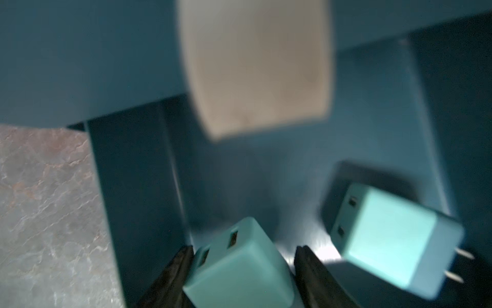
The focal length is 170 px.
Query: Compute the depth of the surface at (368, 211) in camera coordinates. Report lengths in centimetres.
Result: 9.1
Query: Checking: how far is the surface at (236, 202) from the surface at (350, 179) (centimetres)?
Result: 8.3
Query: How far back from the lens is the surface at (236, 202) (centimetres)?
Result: 13.5
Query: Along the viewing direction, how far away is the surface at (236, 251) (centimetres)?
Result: 7.4
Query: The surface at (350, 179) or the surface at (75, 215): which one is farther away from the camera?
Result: surface at (75, 215)
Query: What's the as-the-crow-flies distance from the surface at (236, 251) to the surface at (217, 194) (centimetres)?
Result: 6.6
